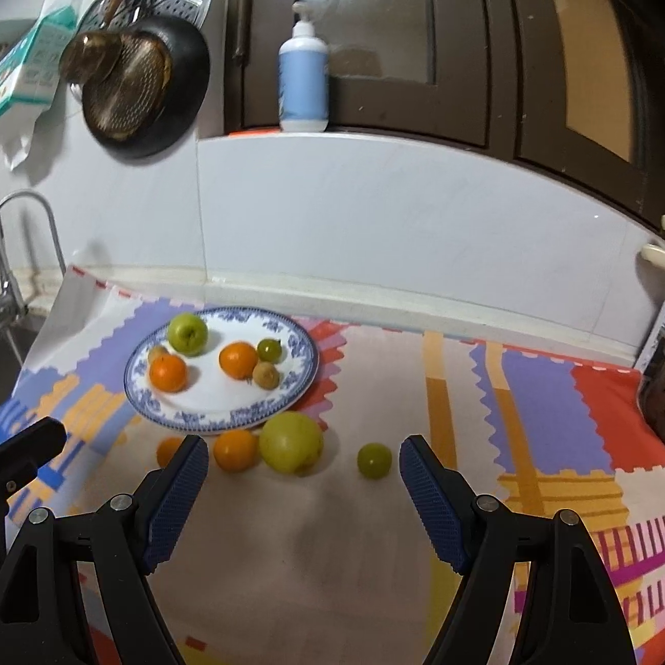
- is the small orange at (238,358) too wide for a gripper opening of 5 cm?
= nope
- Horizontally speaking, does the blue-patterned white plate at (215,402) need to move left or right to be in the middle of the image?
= right
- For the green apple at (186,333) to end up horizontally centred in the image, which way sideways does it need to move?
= right
